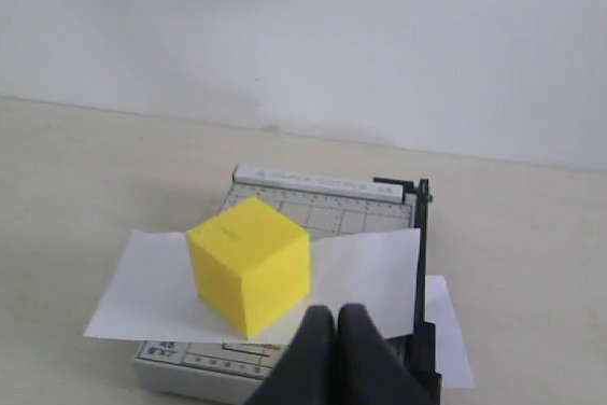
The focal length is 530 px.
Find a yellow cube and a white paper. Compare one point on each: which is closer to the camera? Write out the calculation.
Yellow cube: pixel (249, 250), depth ≈ 35.2 cm
White paper: pixel (452, 357), depth ≈ 40.6 cm
Comparison: 35.2 < 40.6
Closer: yellow cube
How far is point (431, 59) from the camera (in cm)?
56.6
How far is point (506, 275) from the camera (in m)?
0.475
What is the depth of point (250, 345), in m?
0.367
